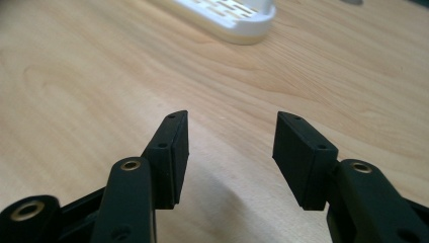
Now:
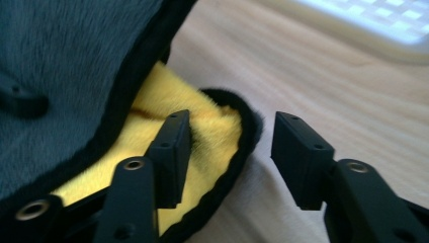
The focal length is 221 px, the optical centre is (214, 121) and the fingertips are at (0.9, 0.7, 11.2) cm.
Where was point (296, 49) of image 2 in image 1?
[159, 29]
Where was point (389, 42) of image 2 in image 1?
[220, 27]
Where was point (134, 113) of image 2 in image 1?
out of view
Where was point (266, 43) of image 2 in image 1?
[135, 24]
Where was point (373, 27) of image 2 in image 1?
[211, 17]
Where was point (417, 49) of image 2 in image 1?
[235, 32]
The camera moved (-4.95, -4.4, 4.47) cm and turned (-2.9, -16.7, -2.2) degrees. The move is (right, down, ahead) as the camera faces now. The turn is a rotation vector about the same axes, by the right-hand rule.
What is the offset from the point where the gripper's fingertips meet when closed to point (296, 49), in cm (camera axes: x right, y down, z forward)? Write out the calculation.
Match in image 1: (159, 29)
Lens distortion: small
With the camera's turn undone = (159, 29) rotated by (2.9, 16.7, 2.2) degrees = (228, 17)
Disparity in x = 228 - 296 = -68 px
Pixels from centre = 228 - 214 = 14 px
Depth = (focal length · move right - pixels from centre · move ahead) / disparity = (221 · (-4.95) - 14 · 4.47) / (-68) = (-1093.95 - 62.58) / (-68) = -1156.53 / (-68) = 17.0 cm
Right of the camera ≈ 6.4 cm
Down from the camera ≈ -5.6 cm
From the fingertips = (right, down, depth) - fingertips = (6.4, -5.6, 17.0) - (0.9, 0.7, 11.2) = (5.5, -6.3, 5.8) cm
Between the fingers? no
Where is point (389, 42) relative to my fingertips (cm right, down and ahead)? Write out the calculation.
Match in image 1: (220, 27)
Lens distortion: small
With the camera's turn undone = (220, 27) rotated by (2.9, 16.7, 2.2) degrees = (292, 9)
Disparity in x = 292 - 389 = -97 px
Pixels from centre = 292 - 214 = 78 px
Depth = (focal length · move right - pixels from centre · move ahead) / disparity = (221 · (-4.95) - 78 · 4.47) / (-97) = (-1093.95 - 348.66) / (-97) = -1442.61 / (-97) = 14.9 cm
Right of the camera ≈ 12.0 cm
Down from the camera ≈ -5.4 cm
From the fingertips = (right, down, depth) - fingertips = (12.0, -5.4, 14.9) - (0.9, 0.7, 11.2) = (11.1, -6.1, 3.7) cm
Between the fingers? no
